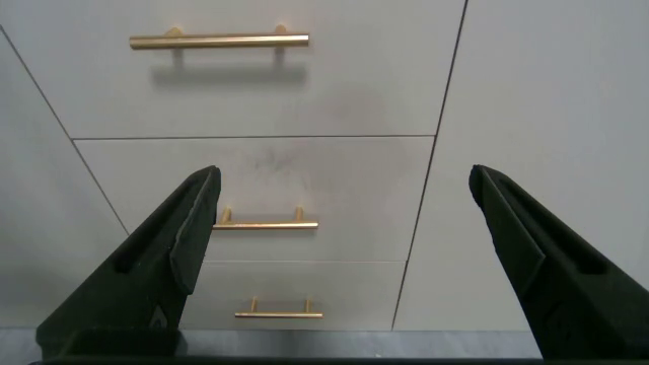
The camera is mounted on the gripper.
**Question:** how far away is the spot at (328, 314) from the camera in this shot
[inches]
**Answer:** 24.0

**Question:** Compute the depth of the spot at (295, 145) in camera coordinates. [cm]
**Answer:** 35.8

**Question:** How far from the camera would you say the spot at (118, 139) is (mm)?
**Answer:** 346

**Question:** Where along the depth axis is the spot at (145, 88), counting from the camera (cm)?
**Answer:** 30.9

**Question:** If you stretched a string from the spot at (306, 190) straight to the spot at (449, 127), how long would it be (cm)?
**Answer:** 17.5

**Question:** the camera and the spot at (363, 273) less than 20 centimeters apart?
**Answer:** no

